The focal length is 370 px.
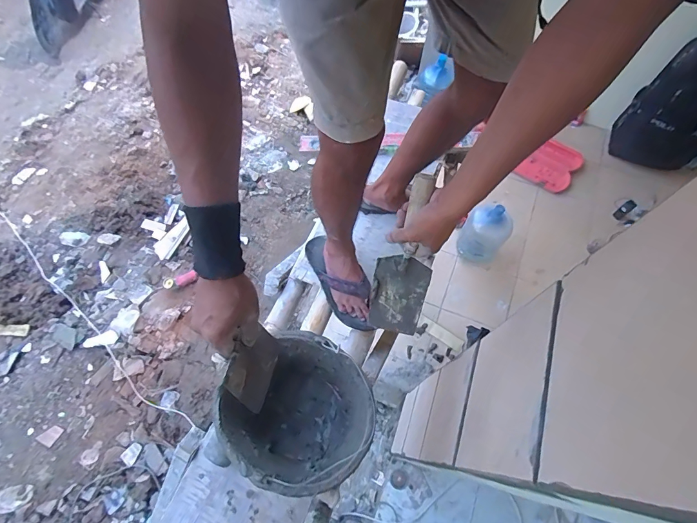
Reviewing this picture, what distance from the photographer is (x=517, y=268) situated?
244.7 centimetres

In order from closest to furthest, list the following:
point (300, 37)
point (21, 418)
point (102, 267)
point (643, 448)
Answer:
point (643, 448) < point (300, 37) < point (21, 418) < point (102, 267)

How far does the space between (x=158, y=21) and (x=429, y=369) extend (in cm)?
212.8

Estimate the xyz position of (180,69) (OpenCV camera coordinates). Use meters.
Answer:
(-0.157, -0.180, 0.347)

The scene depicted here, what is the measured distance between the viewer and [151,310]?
91.32 inches

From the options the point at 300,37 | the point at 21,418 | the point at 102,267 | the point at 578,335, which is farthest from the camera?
the point at 102,267

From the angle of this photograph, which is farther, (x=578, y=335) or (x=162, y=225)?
(x=162, y=225)

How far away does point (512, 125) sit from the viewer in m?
0.422

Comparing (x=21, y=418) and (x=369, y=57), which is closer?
(x=369, y=57)

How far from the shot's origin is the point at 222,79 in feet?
1.249

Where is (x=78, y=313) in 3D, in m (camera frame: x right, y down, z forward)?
(-1.704, 0.326, 2.325)

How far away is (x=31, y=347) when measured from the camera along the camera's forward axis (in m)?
2.216

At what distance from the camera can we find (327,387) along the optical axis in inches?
33.37

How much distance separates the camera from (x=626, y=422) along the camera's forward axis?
37.2cm

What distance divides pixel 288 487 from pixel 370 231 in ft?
2.107

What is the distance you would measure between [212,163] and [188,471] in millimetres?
689

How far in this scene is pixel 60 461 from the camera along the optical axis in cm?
194.9

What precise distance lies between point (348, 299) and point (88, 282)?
2295 mm

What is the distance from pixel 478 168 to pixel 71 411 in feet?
8.336

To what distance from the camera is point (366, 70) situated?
1.559ft

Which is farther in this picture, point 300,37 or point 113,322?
point 113,322

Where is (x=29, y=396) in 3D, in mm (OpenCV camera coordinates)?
(-1816, 771, 2097)

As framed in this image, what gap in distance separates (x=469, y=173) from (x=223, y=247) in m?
0.324
